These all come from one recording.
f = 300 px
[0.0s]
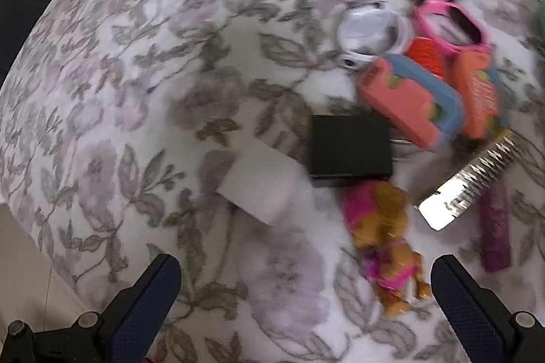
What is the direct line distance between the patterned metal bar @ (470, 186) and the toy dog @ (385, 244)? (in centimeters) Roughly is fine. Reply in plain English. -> A straight line from the patterned metal bar @ (470, 186) to the toy dog @ (385, 244) would be 6 centimeters long.
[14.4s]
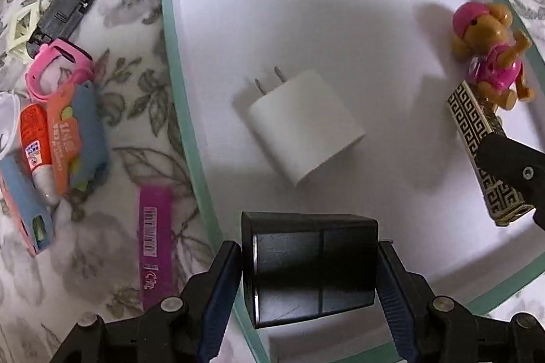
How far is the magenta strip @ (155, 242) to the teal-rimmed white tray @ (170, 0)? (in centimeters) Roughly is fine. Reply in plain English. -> The actual distance between the magenta strip @ (155, 242) and the teal-rimmed white tray @ (170, 0) is close to 14 centimeters.
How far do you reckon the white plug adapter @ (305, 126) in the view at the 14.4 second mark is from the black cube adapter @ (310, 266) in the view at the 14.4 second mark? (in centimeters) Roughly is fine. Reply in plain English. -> A string stretched from the white plug adapter @ (305, 126) in the view at the 14.4 second mark to the black cube adapter @ (310, 266) in the view at the 14.4 second mark would measure 6 centimeters.
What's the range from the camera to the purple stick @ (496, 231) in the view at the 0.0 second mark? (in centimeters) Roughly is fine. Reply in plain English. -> The distance between the lens and the purple stick @ (496, 231) in the view at the 0.0 second mark is 16 centimeters.
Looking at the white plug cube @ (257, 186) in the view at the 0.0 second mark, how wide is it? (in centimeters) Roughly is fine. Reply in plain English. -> A grasp on the white plug cube @ (257, 186) in the view at the 0.0 second mark requires a jaw opening of about 4 centimeters.
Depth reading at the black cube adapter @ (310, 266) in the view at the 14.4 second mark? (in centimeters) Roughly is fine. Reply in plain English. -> Looking through the camera, the black cube adapter @ (310, 266) in the view at the 14.4 second mark is about 10 centimeters away.
